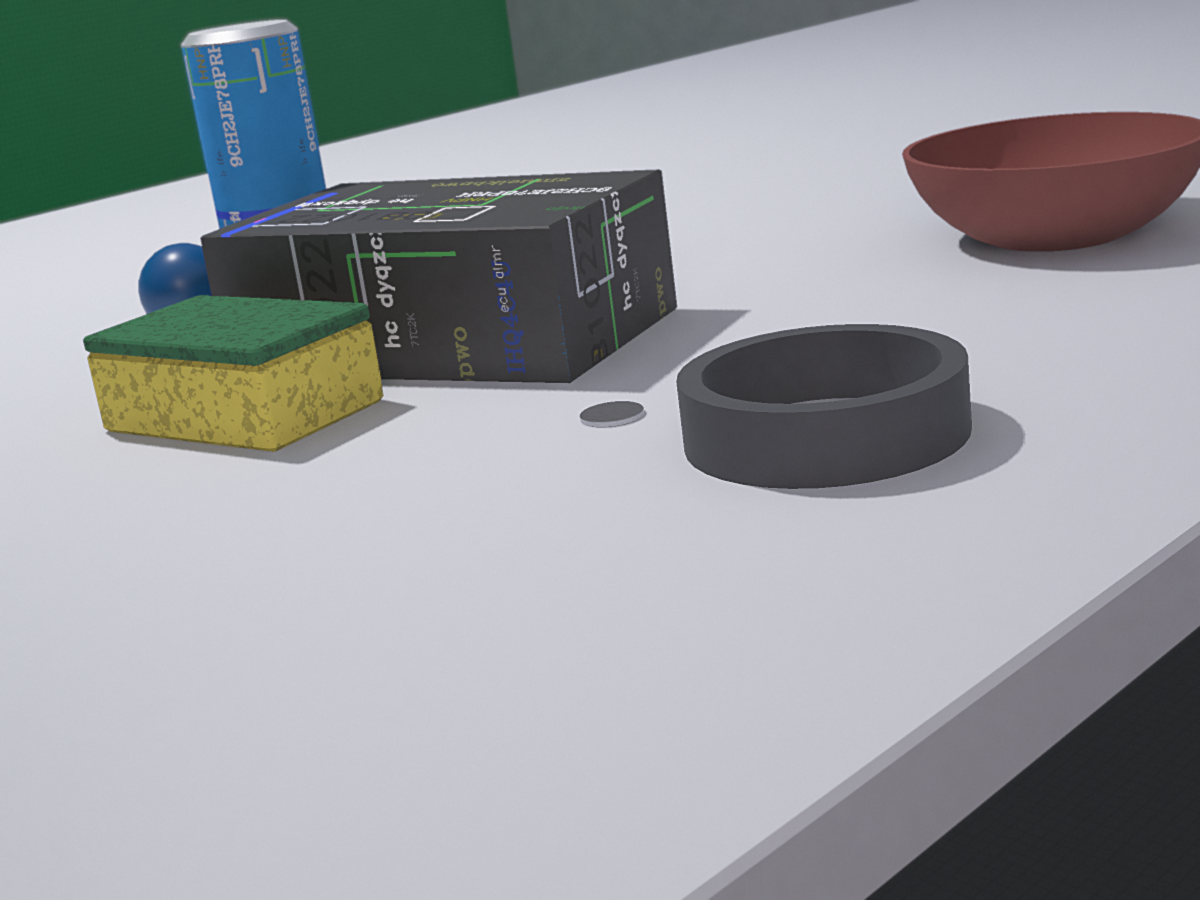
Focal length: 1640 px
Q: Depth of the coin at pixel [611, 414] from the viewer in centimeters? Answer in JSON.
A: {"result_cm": 56.9}
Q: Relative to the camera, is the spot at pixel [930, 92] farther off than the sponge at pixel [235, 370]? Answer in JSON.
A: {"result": true}
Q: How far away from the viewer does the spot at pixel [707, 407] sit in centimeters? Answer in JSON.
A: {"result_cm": 49.6}
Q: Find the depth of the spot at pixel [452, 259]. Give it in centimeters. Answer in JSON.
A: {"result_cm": 62.1}
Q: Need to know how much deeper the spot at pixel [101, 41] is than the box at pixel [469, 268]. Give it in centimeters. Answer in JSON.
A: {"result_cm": 289.8}
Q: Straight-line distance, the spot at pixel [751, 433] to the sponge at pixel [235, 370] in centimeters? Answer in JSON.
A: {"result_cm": 19.7}
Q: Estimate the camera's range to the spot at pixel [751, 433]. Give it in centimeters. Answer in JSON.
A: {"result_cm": 48.7}
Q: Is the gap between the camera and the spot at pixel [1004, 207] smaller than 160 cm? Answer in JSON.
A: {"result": true}
